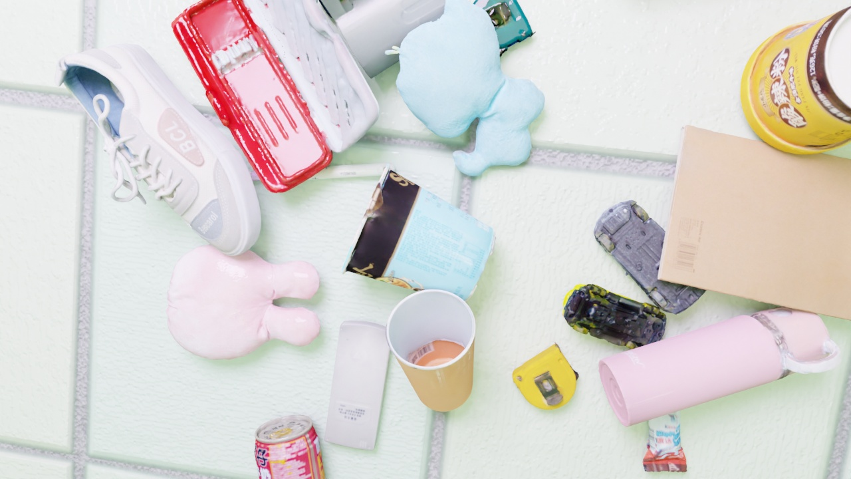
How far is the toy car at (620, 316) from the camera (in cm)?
59.9
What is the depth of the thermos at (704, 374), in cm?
56.1
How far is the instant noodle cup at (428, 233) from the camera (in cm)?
57.5
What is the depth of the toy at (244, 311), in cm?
62.2
